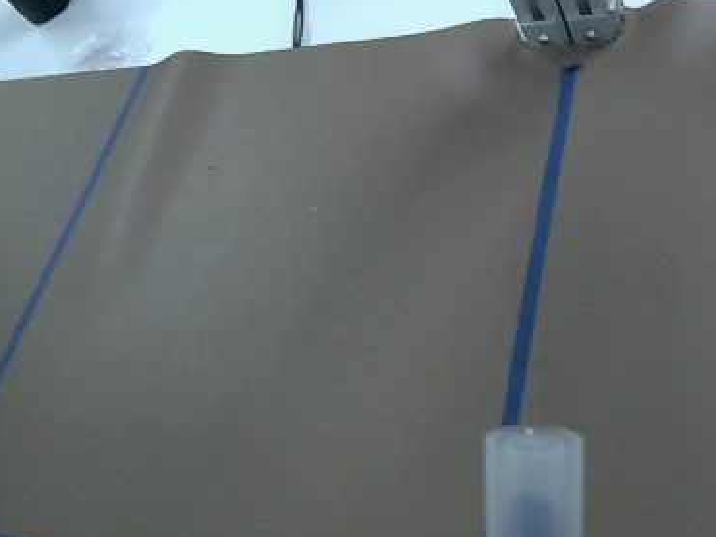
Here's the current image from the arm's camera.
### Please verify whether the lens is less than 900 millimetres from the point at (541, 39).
yep

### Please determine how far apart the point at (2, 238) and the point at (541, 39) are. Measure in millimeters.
469 millimetres

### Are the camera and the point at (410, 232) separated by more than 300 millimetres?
yep

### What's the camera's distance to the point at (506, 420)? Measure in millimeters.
478 millimetres

